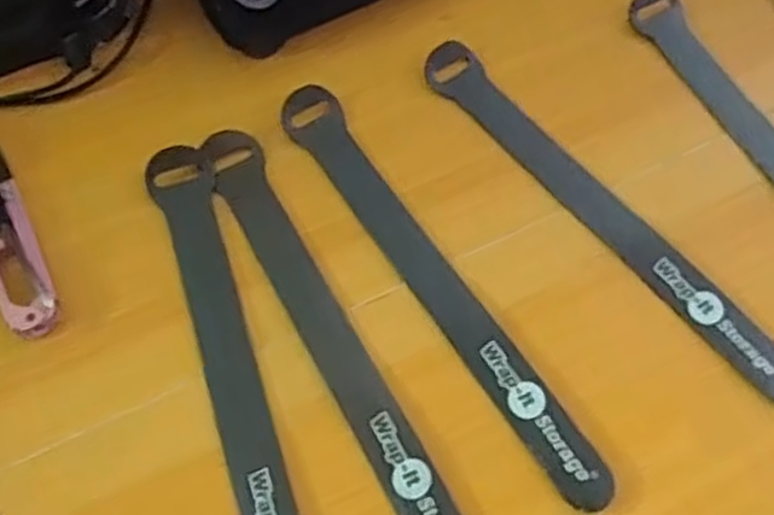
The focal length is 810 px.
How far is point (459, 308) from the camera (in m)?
0.307
